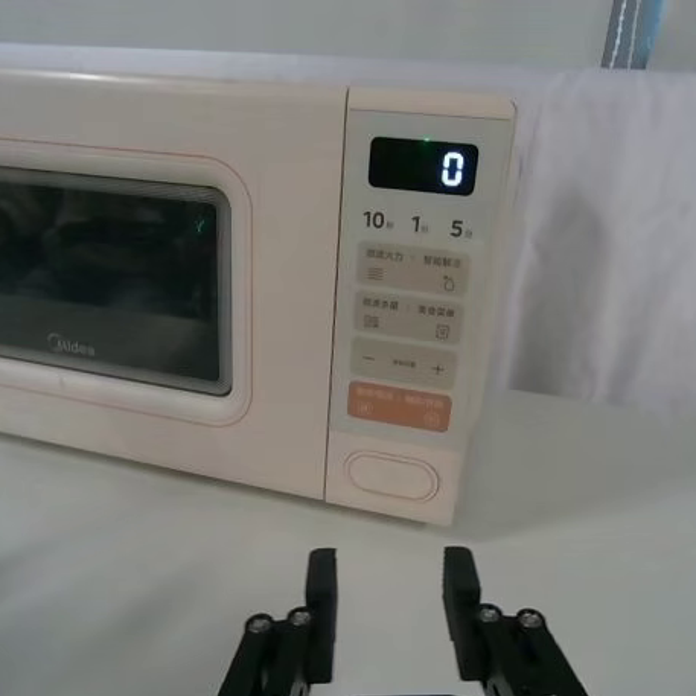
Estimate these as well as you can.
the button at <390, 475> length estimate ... 5.6 cm
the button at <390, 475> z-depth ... 35.9 cm
